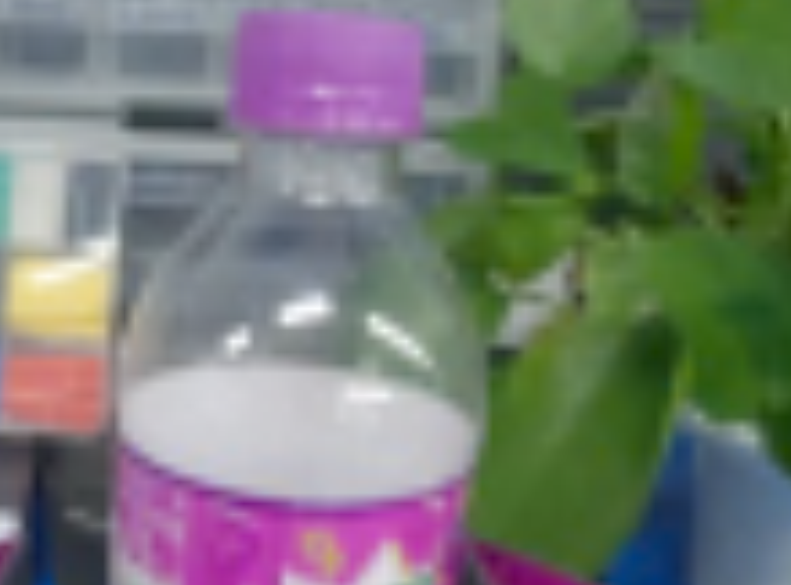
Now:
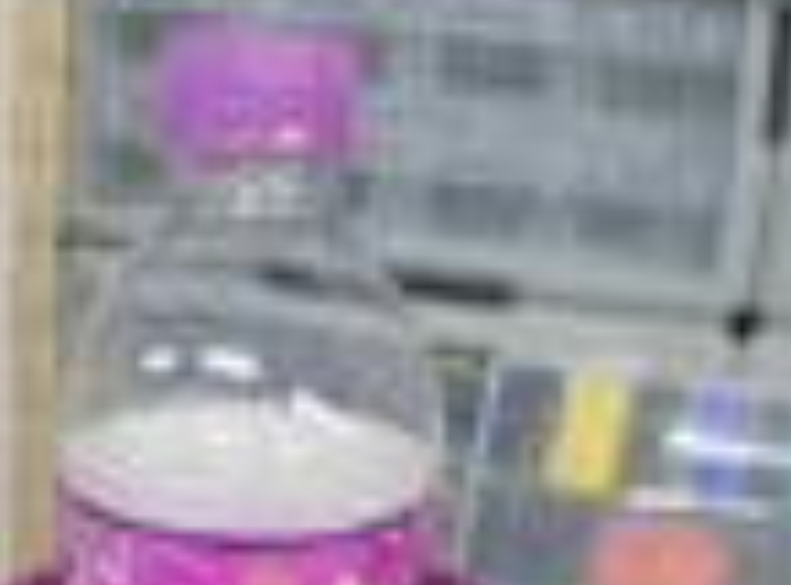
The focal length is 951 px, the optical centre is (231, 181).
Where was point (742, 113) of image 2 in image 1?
out of view
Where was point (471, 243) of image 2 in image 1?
out of view
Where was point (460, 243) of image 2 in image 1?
out of view
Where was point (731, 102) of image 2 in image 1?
out of view
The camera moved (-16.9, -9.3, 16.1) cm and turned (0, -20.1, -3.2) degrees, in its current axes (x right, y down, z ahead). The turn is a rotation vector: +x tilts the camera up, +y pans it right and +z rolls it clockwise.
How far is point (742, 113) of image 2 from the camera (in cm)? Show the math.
Match in image 1: out of view, so can't triangulate
Estimated depth ~ 30.3 cm
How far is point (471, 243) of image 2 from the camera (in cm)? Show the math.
Match in image 1: out of view, so can't triangulate
Estimated depth ~ 34.7 cm
